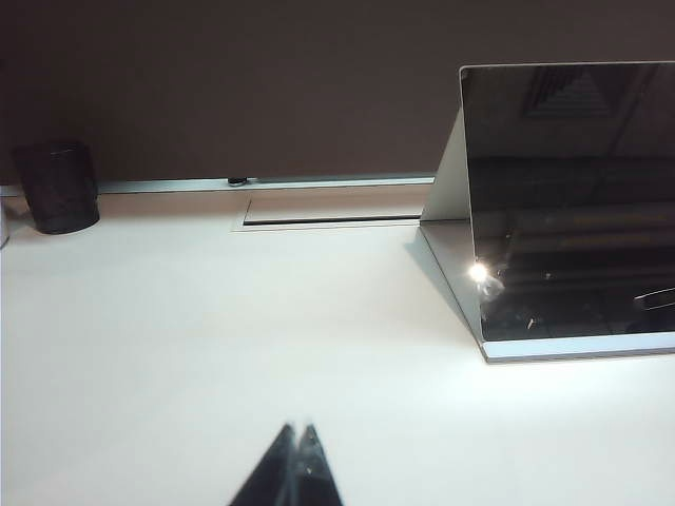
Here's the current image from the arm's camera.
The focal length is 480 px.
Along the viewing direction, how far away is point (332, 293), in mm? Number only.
451
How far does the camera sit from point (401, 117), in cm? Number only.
68.2
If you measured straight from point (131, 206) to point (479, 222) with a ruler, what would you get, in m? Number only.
0.493
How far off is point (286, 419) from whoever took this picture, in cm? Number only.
31.0
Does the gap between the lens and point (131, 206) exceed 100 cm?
No.
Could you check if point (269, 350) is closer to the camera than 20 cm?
No.
